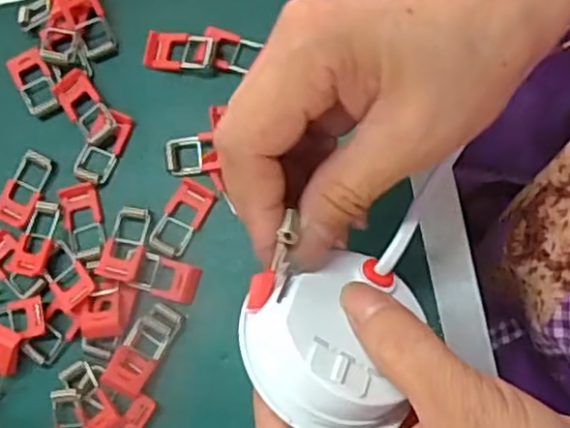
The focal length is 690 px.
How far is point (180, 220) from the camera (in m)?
0.324
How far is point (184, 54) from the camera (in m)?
0.335
